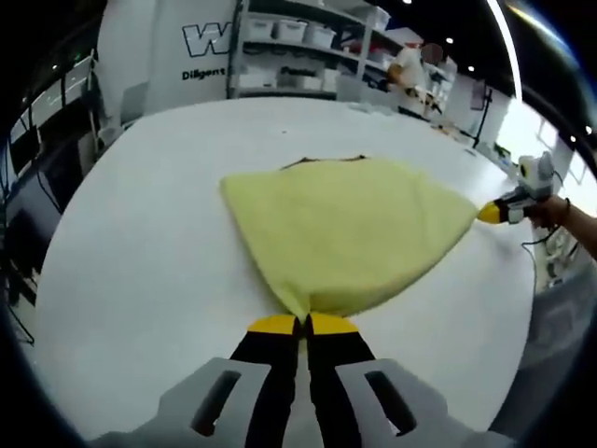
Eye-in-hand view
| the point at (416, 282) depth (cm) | 16.1 |
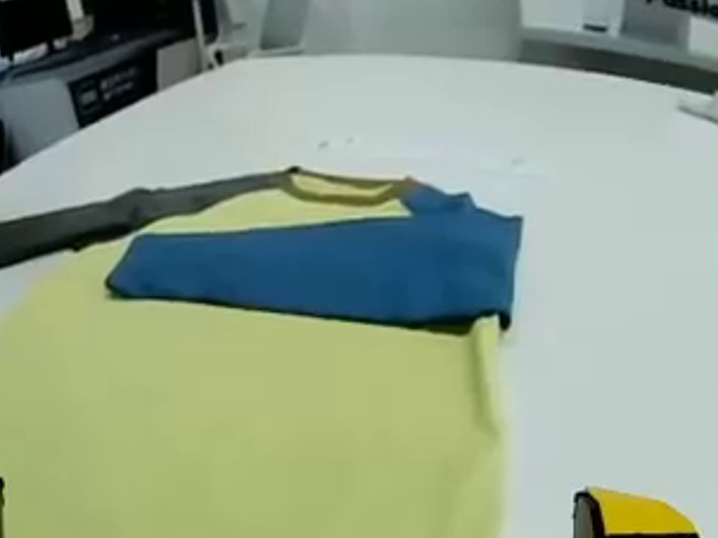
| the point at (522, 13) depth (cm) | 178.3 |
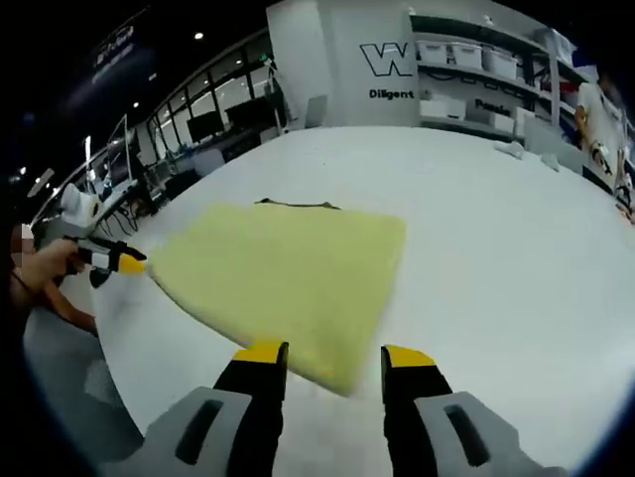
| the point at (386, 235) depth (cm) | 24.4 |
